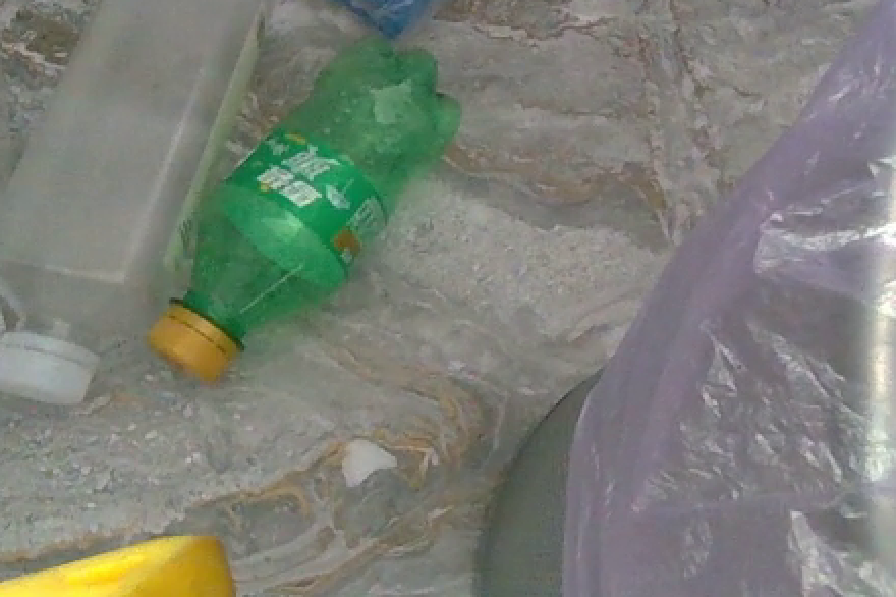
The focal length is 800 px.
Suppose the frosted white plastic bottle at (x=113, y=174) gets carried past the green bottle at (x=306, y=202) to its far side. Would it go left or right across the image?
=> right
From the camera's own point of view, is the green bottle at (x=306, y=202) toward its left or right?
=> left
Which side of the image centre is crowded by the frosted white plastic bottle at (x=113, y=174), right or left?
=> left
